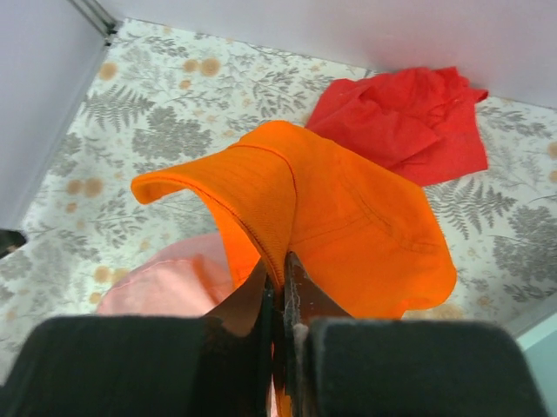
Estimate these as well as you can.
Which sits in front relative to the camera, the spot at 514,109 or the spot at 165,84? Answer: spot at 514,109
I need to know: is the spot at 316,268 over 8 cm from the camera? (yes/no) Answer: Yes.
whats closer to the camera the spot at 327,136 or the spot at 385,387 Answer: spot at 385,387
Depth ordering question: the spot at 533,354 in front of the spot at 405,51 relative to the camera? (yes/no) Answer: Yes.
I'd like to know the distance between the spot at 327,136 and the spot at 405,51. In cm, please. Leave out the unit. Answer: 16.6
need distance the spot at 165,84 to the spot at 316,268
In cm, please. Leave out the unit. Answer: 58.0
how far away is the spot at 533,354 from the spot at 514,109
In cm, please. Leave out the unit. Answer: 34.1
